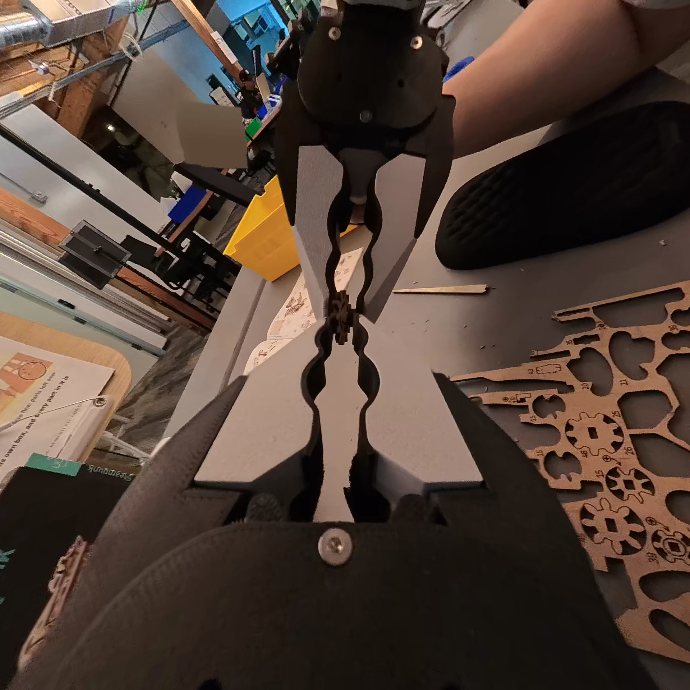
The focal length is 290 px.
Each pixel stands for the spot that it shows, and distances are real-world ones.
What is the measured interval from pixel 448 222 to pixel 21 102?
21.155ft

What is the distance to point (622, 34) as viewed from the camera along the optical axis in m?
0.222

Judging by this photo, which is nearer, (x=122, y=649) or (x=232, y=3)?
(x=122, y=649)

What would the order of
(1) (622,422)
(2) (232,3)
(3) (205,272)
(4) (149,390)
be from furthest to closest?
1. (2) (232,3)
2. (4) (149,390)
3. (3) (205,272)
4. (1) (622,422)

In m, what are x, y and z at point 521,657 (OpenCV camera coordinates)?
(0.024, 0.042, 0.039)

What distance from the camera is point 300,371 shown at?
0.318ft

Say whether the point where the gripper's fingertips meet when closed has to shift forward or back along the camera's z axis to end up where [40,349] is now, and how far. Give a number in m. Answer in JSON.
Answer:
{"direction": "forward", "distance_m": 0.194}

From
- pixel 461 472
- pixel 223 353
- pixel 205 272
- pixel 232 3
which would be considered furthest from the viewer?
pixel 232 3

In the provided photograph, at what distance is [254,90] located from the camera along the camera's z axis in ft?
13.671

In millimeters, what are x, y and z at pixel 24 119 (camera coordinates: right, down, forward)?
(-4390, -3098, 3971)

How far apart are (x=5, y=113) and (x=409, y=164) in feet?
20.605

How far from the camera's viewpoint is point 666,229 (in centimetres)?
18.4

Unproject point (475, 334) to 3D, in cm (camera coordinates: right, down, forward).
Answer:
(10.5, -0.9, 23.2)

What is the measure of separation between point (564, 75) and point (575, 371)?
0.811 feet

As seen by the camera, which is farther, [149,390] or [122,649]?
[149,390]

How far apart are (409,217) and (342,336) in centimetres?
7.1

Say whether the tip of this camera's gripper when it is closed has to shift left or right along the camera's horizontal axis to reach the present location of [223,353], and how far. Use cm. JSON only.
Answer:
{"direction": "left", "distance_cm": 23.5}

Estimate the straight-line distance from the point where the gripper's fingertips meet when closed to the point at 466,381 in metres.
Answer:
0.119

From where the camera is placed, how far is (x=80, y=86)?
4.994 m

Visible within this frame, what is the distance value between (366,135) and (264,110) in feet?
16.570

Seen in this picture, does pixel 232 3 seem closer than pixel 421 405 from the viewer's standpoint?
No

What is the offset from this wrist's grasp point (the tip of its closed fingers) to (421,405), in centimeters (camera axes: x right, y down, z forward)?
(2.3, 3.2, -6.9)

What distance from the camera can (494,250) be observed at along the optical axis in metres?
0.248

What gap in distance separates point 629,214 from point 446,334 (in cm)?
14.0

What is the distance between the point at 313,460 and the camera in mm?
74

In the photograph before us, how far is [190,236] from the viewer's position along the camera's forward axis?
2301 millimetres

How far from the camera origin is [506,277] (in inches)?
9.52
